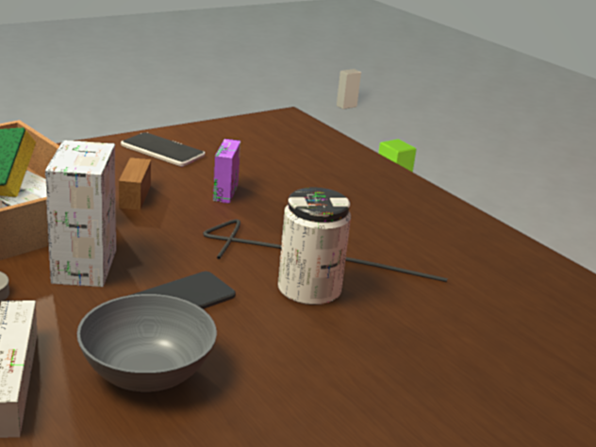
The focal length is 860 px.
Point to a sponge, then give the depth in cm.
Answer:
(1,163), 126.9 cm

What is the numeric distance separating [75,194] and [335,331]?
37.5 centimetres

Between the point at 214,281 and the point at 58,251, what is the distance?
21.2cm

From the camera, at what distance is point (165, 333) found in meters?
1.038

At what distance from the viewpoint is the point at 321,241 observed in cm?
111.0

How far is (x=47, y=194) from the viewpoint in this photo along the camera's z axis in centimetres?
108.8

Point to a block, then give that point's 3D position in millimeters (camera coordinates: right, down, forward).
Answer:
(134, 184), at (-258, -62, 1347)

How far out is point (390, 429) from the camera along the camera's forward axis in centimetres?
94.7

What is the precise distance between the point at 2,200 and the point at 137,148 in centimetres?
35.4

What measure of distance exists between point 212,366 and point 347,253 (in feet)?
1.161

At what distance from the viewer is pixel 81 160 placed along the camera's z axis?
110.9cm

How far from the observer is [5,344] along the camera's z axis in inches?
37.03

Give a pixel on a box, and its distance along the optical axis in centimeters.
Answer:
(81, 212), 110.1 centimeters

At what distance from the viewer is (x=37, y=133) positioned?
1.418m

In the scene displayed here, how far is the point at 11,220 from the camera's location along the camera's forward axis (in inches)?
46.40

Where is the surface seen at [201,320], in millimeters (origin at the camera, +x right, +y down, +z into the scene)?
(-115, 115, 1019)

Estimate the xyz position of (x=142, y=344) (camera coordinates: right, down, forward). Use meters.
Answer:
(-0.187, 0.146, 1.032)
